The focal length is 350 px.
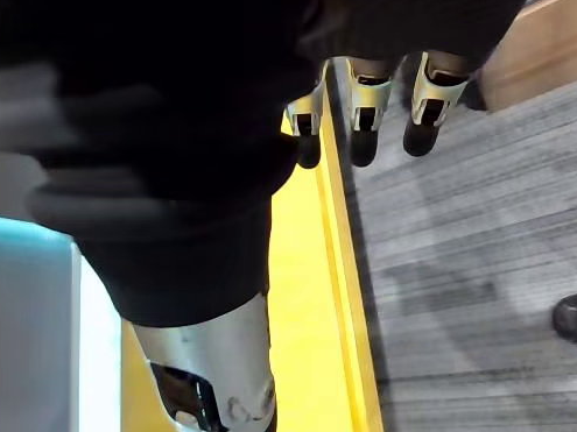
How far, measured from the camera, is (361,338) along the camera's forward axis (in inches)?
19.63

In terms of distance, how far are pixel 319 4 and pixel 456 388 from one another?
63.5cm

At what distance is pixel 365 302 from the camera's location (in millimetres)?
659

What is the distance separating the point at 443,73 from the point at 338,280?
0.403 meters

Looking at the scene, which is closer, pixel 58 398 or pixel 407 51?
pixel 407 51

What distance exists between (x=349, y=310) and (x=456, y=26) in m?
0.454

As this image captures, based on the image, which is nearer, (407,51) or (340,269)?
(407,51)

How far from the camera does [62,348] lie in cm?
87.5

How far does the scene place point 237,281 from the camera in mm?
63

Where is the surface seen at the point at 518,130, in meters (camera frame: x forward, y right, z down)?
(0.585, 0.390, -0.144)

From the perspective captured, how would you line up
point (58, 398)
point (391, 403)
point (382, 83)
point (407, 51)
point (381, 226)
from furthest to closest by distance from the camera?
point (58, 398)
point (381, 226)
point (391, 403)
point (382, 83)
point (407, 51)

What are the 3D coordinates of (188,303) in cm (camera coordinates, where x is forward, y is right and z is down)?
(6.0, -1.7, 1.5)

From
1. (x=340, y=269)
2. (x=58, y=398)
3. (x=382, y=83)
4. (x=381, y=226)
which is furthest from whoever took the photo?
(x=58, y=398)

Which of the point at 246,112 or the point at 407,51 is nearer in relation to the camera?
the point at 246,112

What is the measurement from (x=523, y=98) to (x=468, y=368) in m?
0.449

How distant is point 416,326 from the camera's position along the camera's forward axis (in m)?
0.596

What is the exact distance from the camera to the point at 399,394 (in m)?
0.584

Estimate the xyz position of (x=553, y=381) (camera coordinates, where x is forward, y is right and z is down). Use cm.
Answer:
(47.4, 38.6, 24.0)

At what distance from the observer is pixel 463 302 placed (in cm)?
56.6

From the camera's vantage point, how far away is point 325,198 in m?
0.564

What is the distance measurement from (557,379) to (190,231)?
2.059ft

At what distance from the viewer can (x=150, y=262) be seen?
5.7 cm

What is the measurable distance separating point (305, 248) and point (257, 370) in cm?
45.0
